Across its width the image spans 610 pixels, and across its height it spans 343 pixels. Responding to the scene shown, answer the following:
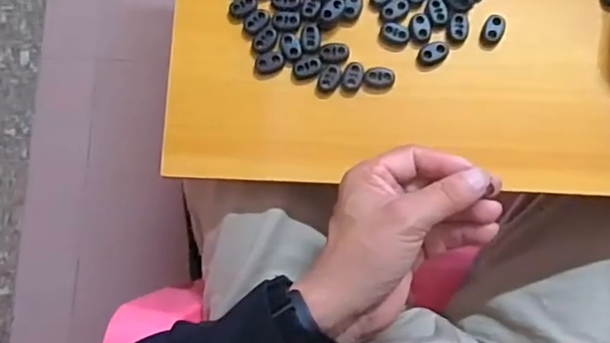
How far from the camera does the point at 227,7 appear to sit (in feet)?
1.403

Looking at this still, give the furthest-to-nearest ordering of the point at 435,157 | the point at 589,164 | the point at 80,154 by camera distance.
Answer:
the point at 80,154, the point at 589,164, the point at 435,157

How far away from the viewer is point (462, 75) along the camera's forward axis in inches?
16.26

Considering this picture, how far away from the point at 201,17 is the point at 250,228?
0.161 meters

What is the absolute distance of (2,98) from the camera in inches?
37.74

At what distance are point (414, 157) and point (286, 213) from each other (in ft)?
0.373

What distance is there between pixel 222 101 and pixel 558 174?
0.809 ft

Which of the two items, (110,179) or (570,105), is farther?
(110,179)

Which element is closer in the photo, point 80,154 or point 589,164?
point 589,164

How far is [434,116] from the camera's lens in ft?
1.354

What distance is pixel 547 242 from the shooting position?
48.2 cm

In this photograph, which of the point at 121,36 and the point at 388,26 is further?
the point at 121,36

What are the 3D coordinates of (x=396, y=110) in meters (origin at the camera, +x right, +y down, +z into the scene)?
(0.066, -0.044, 0.415)

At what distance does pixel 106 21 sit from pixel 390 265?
2.522 ft

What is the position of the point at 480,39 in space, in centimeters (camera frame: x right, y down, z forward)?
(12.6, -9.5, 41.2)

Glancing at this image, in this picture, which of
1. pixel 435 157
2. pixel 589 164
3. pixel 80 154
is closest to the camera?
pixel 435 157

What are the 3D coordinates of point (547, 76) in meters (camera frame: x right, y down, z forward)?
(0.173, -0.068, 0.409)

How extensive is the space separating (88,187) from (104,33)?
25.2cm

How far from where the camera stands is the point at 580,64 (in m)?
0.408

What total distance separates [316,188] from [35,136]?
684mm

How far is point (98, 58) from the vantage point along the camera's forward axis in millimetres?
935

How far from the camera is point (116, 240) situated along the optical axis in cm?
94.4

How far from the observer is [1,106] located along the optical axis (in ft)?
3.136
